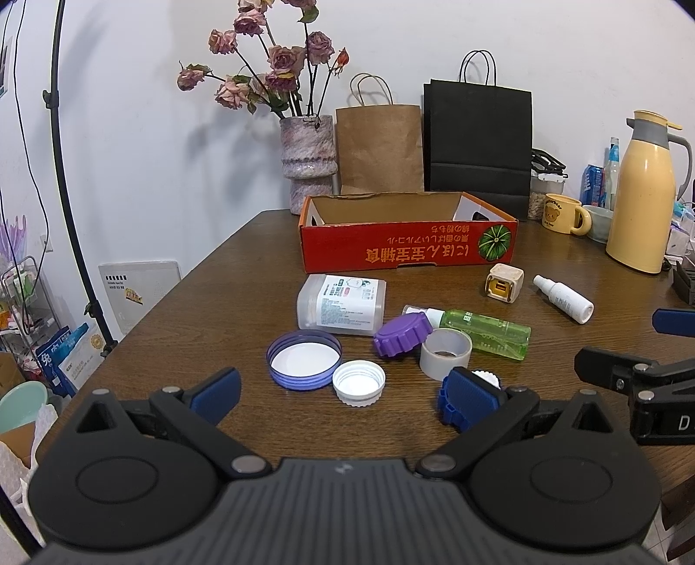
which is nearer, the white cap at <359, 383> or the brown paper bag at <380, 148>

the white cap

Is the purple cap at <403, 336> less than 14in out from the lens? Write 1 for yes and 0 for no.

1

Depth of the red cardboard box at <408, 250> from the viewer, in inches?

17.8in

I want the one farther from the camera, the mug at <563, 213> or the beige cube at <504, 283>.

the mug

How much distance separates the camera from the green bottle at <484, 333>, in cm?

27.7cm

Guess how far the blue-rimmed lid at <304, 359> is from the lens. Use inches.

11.4in

